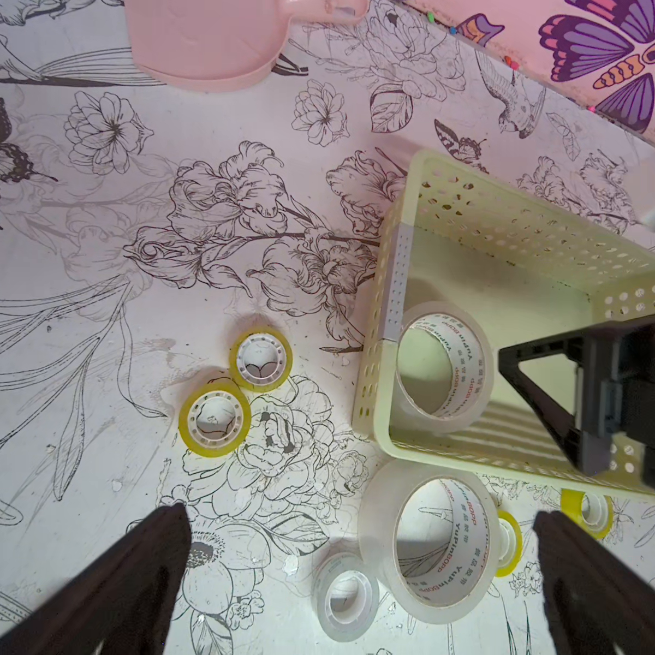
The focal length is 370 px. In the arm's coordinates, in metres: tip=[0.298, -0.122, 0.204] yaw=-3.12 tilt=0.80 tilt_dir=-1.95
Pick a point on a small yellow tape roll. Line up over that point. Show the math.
Small yellow tape roll: pixel (595, 519)
Going straight down, the gripper lands at: (261, 460)
Offset right in the image ≈ 0.321 m
Offset up in the image ≈ -0.063 m
Image right, in the arm's axes = (cos(yaw), sin(yaw)) = (cos(-3.12), sin(-3.12)) = (-1.000, -0.022)
Image up, in the arm's axes = (-sin(yaw), cos(yaw)) = (0.022, -1.000)
Move = offset right × image right + offset up × image up = 0.321 × (-1.000, -0.022) + (-0.063) × (0.022, -1.000) = (-0.322, 0.056) m
New position = tip + move = (0.298, -0.122) + (-0.322, 0.056) = (-0.024, -0.066) m
Length of the move = √((-0.322)² + 0.056²) = 0.327 m
Already lined up (within 0.02 m)? 0.327 ≥ 0.02, so no
